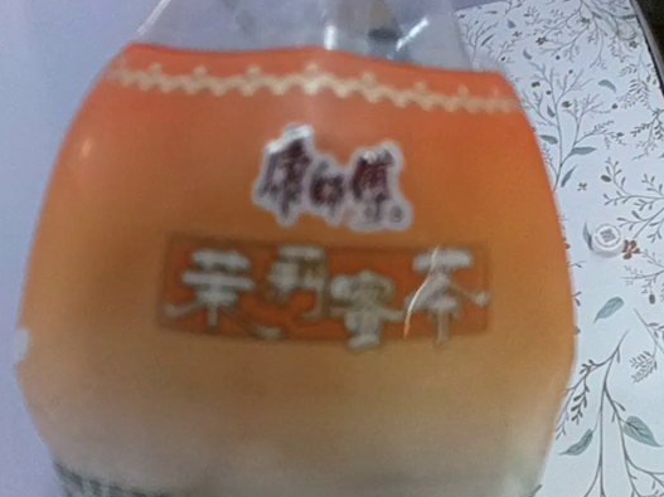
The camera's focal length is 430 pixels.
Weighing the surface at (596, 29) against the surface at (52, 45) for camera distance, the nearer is the surface at (596, 29).
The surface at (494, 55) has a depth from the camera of 524 mm.
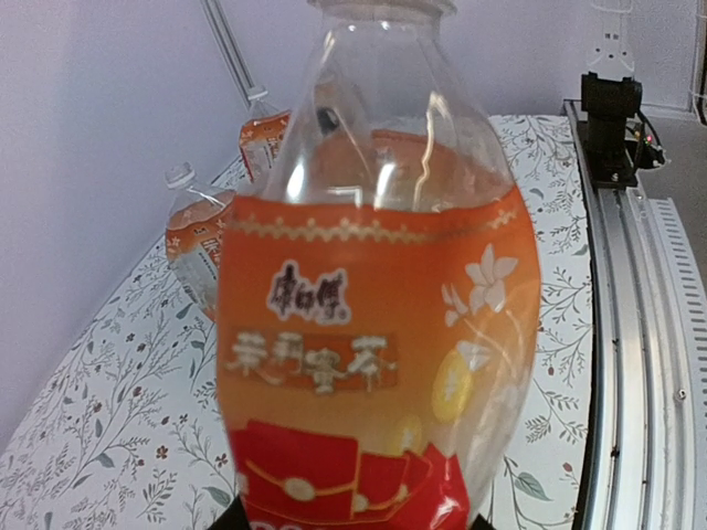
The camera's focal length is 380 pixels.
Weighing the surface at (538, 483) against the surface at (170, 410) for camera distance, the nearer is the surface at (538, 483).
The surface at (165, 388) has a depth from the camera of 392 mm.
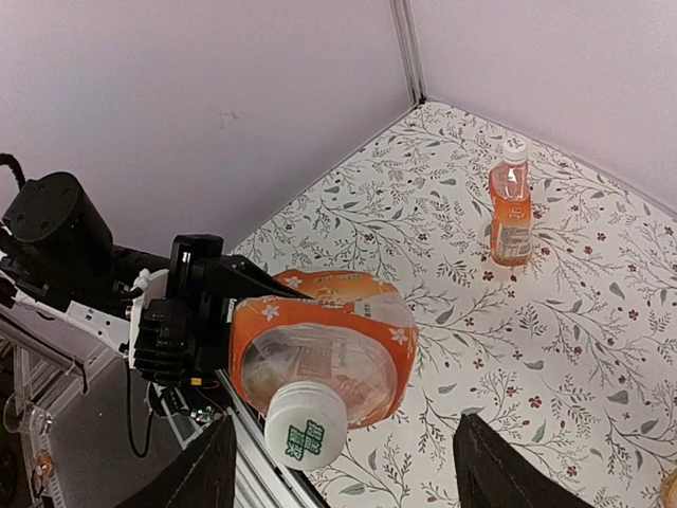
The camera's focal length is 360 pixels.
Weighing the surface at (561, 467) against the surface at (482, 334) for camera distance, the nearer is the surface at (561, 467).
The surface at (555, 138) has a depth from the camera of 608 mm.
